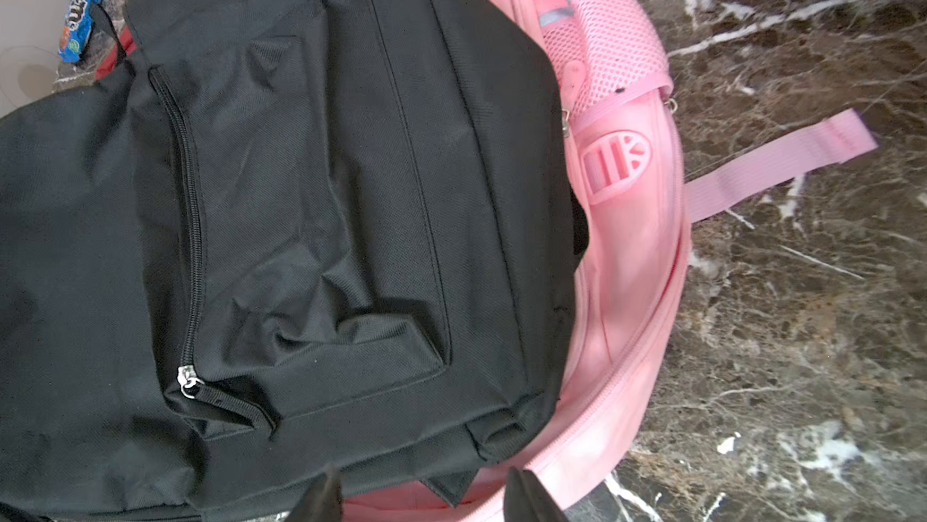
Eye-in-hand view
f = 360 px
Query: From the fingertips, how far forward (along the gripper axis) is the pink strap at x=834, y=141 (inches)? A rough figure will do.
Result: Something like 7 inches.
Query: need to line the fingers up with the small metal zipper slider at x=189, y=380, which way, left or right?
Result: Looks like left.
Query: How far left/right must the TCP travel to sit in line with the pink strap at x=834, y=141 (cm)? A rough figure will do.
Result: 25 centimetres right.
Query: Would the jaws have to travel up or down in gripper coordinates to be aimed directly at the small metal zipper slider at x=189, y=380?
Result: Shift down.
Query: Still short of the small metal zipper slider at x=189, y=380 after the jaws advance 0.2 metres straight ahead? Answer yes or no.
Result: No.
